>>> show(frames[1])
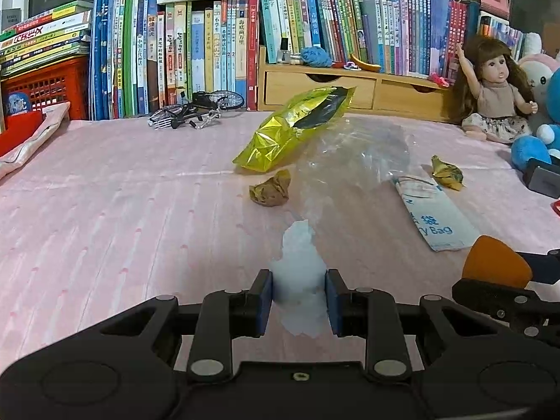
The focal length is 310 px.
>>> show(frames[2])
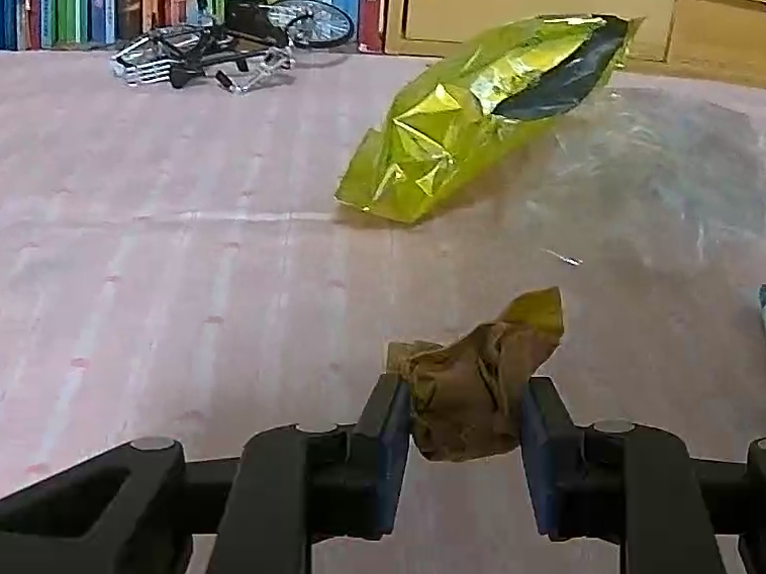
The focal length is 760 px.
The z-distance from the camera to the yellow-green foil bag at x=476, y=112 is 30.3 centimetres.
